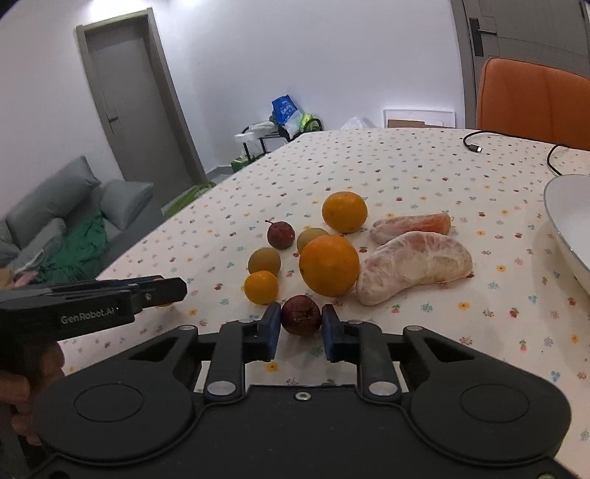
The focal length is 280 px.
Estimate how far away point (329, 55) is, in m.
1.50
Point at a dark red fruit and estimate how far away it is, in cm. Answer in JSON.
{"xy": [301, 320], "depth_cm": 13.6}
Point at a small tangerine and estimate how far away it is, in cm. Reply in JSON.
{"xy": [260, 286], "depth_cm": 18.9}
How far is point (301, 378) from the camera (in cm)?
14.4
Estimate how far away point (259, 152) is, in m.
2.25
